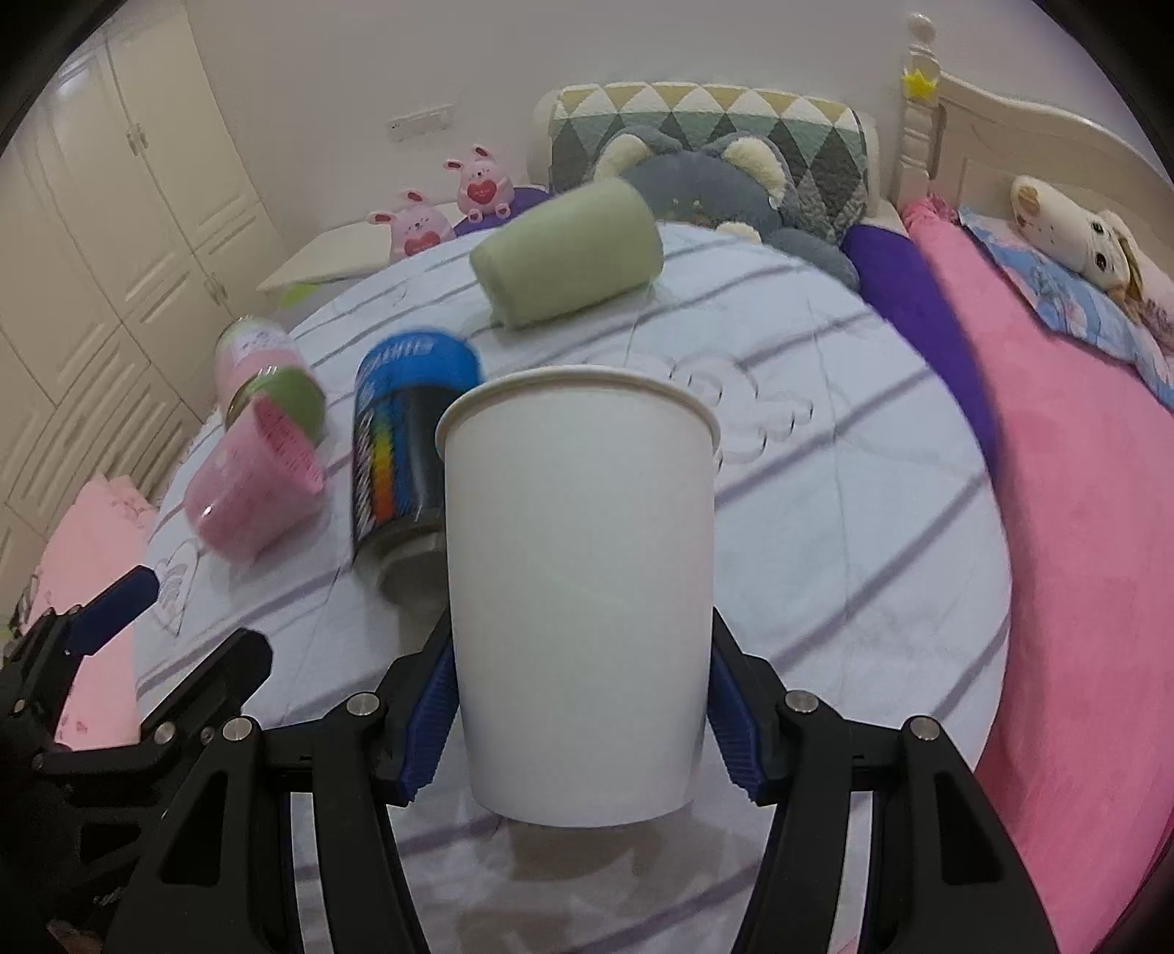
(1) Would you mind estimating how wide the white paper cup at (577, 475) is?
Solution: 2.2 in
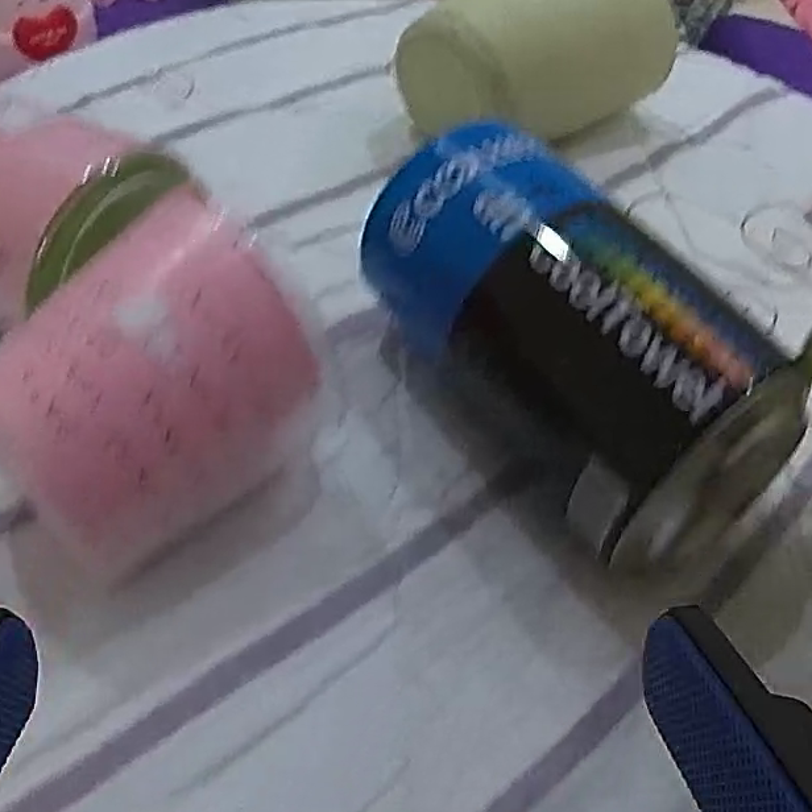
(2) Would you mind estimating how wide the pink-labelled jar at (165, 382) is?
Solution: 2.6 in
